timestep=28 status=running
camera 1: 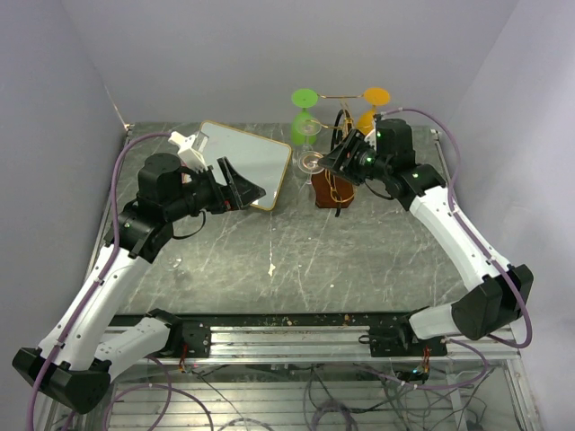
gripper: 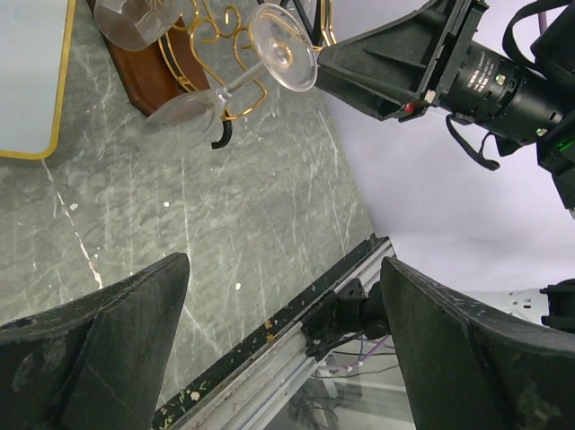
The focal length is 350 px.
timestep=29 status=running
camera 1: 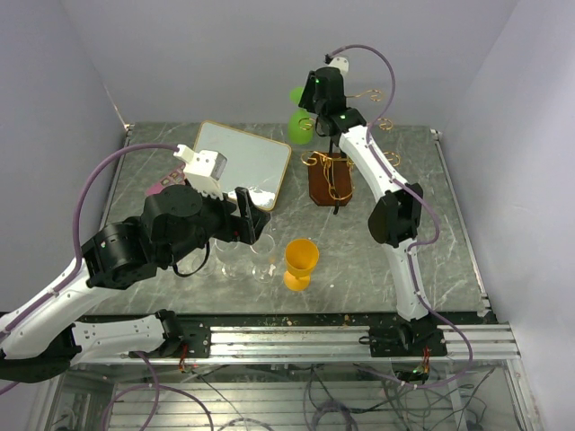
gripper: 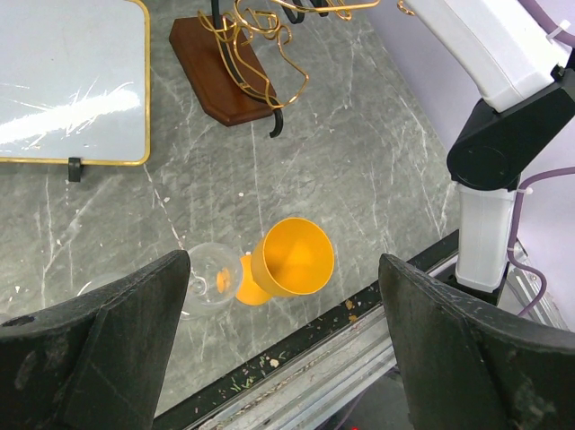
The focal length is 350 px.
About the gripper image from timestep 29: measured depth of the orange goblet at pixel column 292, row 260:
18 inches
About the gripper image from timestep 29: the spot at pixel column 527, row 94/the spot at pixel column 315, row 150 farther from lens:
The spot at pixel column 315, row 150
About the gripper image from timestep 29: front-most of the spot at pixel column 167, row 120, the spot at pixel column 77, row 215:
The spot at pixel column 77, row 215
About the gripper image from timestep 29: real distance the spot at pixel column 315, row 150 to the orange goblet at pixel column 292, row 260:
10 inches
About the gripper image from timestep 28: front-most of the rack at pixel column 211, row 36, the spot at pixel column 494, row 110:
The spot at pixel column 494, row 110
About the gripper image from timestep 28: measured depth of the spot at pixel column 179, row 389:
17 inches
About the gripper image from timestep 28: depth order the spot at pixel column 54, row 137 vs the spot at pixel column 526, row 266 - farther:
The spot at pixel column 526, row 266
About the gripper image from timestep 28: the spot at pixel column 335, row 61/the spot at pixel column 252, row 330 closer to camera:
The spot at pixel column 335, row 61
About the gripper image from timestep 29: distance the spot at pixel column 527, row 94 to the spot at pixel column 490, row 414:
12 inches
